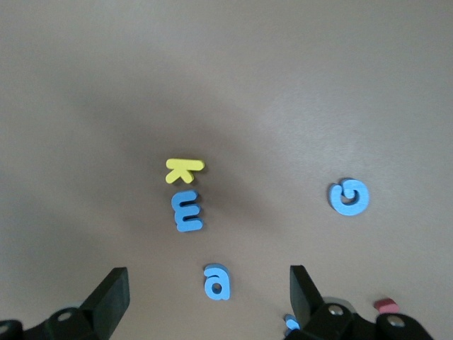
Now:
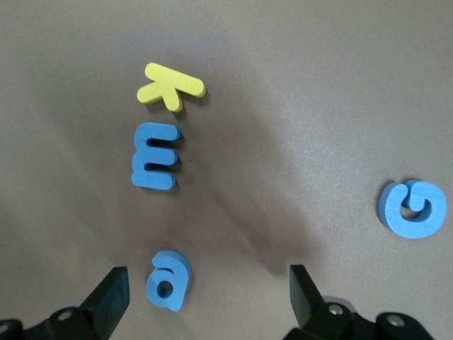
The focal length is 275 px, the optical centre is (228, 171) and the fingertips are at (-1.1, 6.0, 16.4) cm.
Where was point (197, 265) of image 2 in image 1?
[232, 268]
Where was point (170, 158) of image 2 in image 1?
[196, 209]
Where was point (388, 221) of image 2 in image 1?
[336, 208]
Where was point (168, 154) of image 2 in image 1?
[194, 207]
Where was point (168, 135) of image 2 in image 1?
[190, 197]
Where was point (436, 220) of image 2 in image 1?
[364, 200]
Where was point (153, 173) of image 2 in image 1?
[189, 222]
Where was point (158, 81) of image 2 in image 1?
[175, 169]
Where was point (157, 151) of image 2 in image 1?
[187, 208]
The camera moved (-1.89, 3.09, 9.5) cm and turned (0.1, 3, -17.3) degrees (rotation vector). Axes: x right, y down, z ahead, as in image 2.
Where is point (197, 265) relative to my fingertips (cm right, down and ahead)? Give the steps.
Same point in image 1: (232, 268)
Lens distortion: small
With the camera's turn undone = (232, 268) rotated by (-0.1, -3, 17.3) degrees = (189, 263)
Disparity in x = 189 - 197 = -8 px, too small to triangulate
Depth ≈ 16.5 cm
Right of the camera = (x - centre x) · depth / focal length = (197 - 228) · 16.5 / 275 = -1.9 cm
Down from the camera = (y - centre y) · depth / focal length = (265 - 171) · 16.5 / 275 = 5.6 cm
From the fingertips = (right, down, depth) - fingertips = (-1.9, 5.6, 16.5) - (-1.1, 6.0, 16.4) = (-0.8, -0.4, 0.1) cm
Between the fingers? yes
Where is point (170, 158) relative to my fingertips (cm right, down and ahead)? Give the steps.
Same point in image 1: (196, 209)
Lens distortion: small
With the camera's turn undone = (196, 209) rotated by (-0.1, -3, 17.3) degrees = (171, 196)
Disparity in y = 196 - 158 = 38 px
Pixels from centre = 196 - 171 = 25 px
Depth = (focal length · move down - pixels from centre · move ahead) / disparity = (275 · 3.09 - 25 · 9.5) / 38 = (849.75 - 237.5) / 38 = 612.25 / 38 = 16.1 cm
Right of the camera = (x - centre x) · depth / focal length = (170 - 228) · 16.1 / 275 = -3.4 cm
Down from the camera = (y - centre y) · depth / focal length = (158 - 171) · 16.1 / 275 = -0.8 cm
From the fingertips = (right, down, depth) - fingertips = (-3.4, -0.8, 16.1) - (-1.1, 6.0, 16.4) = (-2.3, -6.8, -0.3) cm
Between the fingers? no
